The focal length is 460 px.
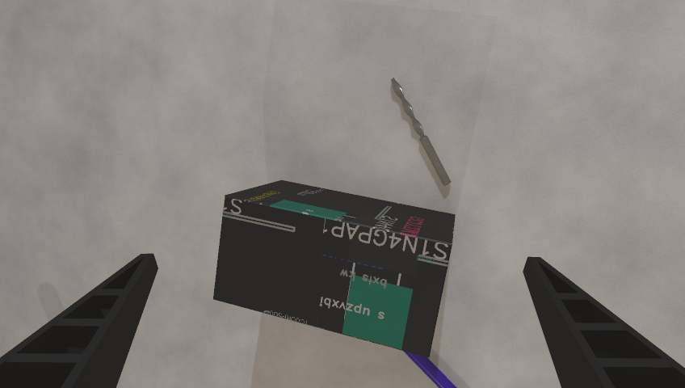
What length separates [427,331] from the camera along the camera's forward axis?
0.244 m

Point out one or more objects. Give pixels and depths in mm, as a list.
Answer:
- box (336, 262): 252 mm

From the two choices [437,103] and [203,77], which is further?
[203,77]

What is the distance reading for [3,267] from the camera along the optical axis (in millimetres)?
430

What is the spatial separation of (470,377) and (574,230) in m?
0.127

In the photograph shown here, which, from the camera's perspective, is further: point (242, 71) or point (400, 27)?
point (242, 71)

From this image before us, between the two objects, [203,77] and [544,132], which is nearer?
[544,132]

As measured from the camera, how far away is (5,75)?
1.314 ft

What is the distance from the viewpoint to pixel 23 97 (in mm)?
398

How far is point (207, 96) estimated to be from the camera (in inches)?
13.97

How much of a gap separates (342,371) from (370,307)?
13.1 cm

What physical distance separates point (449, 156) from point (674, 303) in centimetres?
16.8

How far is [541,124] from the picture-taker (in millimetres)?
298

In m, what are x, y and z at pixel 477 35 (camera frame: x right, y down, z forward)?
(0.088, -0.103, 0.301)

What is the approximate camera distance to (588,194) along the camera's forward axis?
0.296m

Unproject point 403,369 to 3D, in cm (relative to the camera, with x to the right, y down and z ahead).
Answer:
(4.5, 13.1, 34.4)

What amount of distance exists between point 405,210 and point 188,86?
7.63 inches

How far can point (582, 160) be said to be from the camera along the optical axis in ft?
0.967
